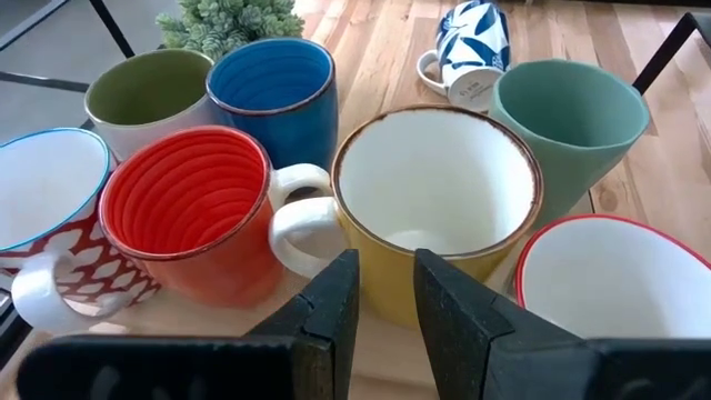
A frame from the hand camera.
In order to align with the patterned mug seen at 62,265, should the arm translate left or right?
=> left
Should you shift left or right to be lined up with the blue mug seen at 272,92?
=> left
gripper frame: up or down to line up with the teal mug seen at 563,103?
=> up
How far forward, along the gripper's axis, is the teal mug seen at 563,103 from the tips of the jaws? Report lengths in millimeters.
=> 169
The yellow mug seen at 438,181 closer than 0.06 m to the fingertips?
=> no
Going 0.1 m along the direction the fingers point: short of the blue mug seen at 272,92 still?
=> yes
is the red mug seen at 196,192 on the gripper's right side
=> no
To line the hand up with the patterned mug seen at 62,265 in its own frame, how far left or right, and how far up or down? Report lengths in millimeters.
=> left: 163, down: 37
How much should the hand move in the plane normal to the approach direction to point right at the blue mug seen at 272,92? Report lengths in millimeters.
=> left: 76, up: 41
